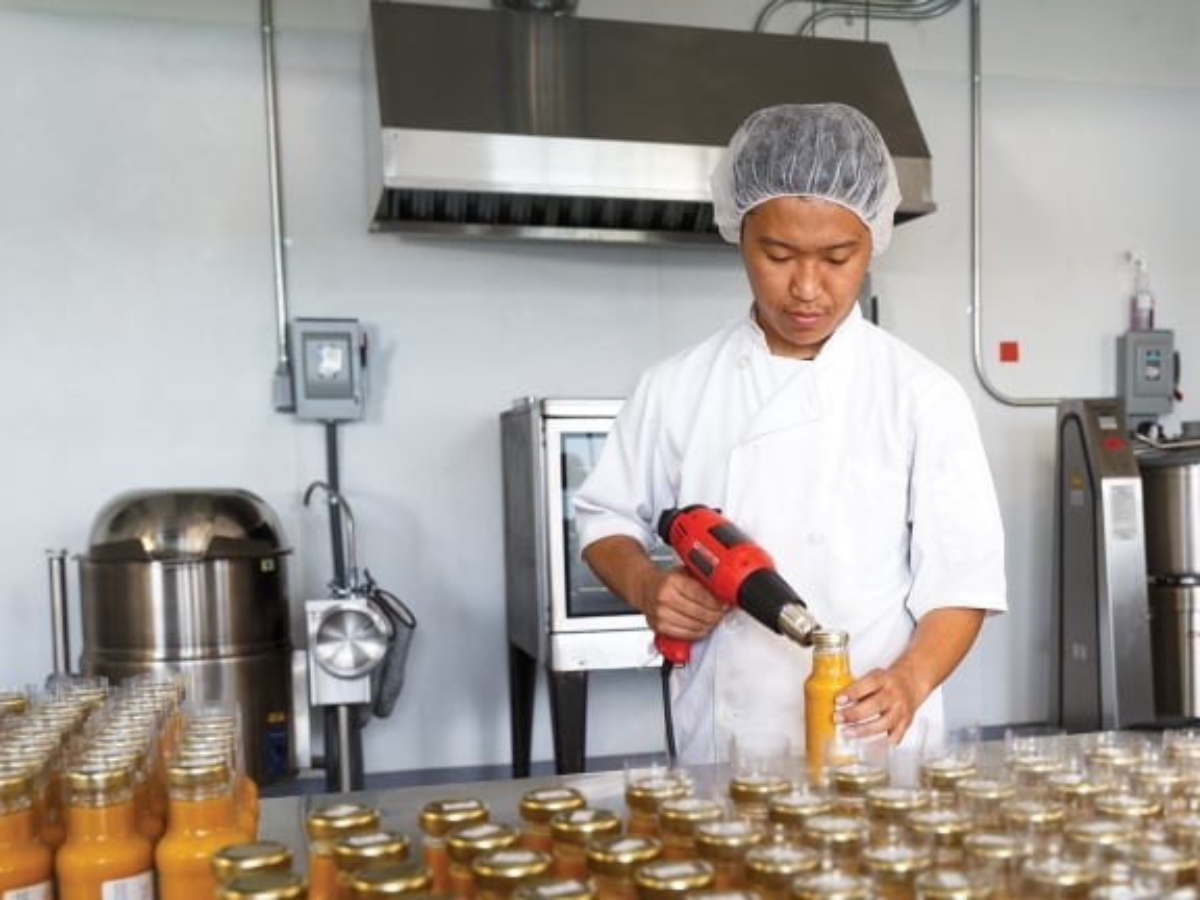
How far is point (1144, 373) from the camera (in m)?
3.98
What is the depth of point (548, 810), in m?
0.88
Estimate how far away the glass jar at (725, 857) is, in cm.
78.9
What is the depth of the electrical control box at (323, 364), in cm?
321.7
